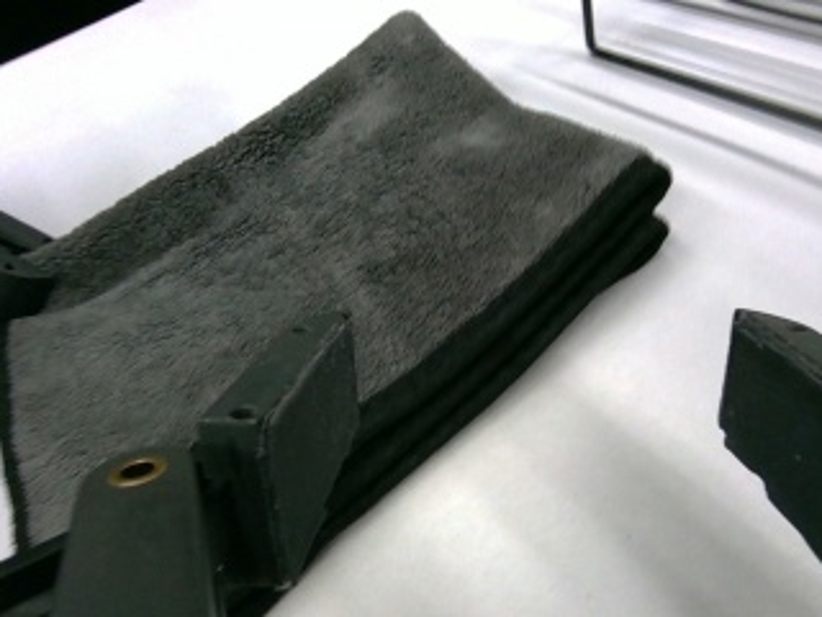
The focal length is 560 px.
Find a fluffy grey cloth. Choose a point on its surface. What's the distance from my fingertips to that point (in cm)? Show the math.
Where the fingertips would meet: pixel (533, 340), depth: about 11.2 cm
Fluffy grey cloth: pixel (404, 204), depth: about 18.9 cm
Forward = object depth - fingertip depth = 18.9 - 11.2 = 7.7 cm
Right of the fingertips: about -3.7 cm
Down from the fingertips: about -4.1 cm
Distance = sqrt(forward^2 + right^2 + down^2) = sqrt(7.7^2 + (-3.7)^2 + (-4.1)^2) = 9.5 cm
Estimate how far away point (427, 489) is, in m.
0.147
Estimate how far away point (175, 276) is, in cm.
19.3
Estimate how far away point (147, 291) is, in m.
0.191
